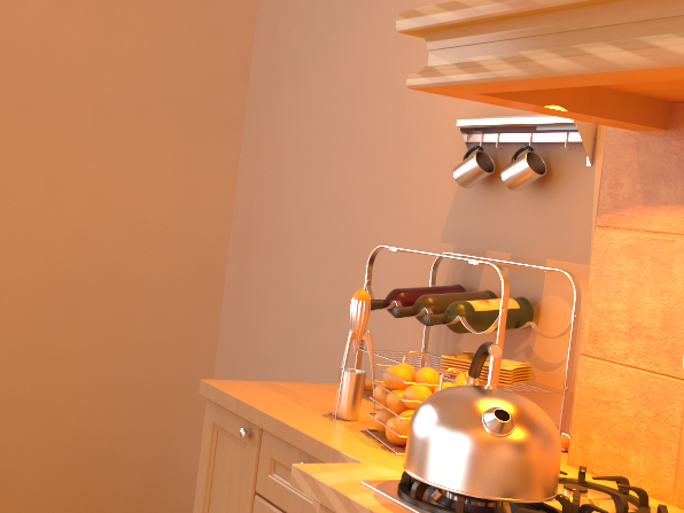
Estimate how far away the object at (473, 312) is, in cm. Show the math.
Endpoints: (426, 323), (534, 316)
Real size ≈ 24.4 cm
Apparent size = √((534 − 426)² + (323 − 316)²) = 108 px
Focal length ≈ 1020 px
Distance from the camera = focal length × real size / apparent size = 1020 × 24.4 / 108 = 230.4 cm
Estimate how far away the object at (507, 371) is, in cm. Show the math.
Endpoints: (442, 372), (531, 372)
Real size ≈ 19.7 cm
Apparent size = 531 − 442 = 89 px
Distance from the camera = focal length × real size / apparent size = 1020 × 19.7 / 89 = 225.8 cm
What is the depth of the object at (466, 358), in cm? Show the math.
Endpoints: (440, 361), (532, 364)
Real size ≈ 20.2 cm
Apparent size = √((532 − 440)² + (364 − 361)²) = 92 px
Distance from the camera = focal length × real size / apparent size = 1020 × 20.2 / 92 = 224.0 cm
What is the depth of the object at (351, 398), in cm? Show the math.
Endpoints: (354, 369), (345, 420)
Real size ≈ 11.4 cm
Apparent size = √((354 − 345)² + (420 − 369)²) = 52 px
Distance from the camera = focal length × real size / apparent size = 1020 × 11.4 / 52 = 223.6 cm
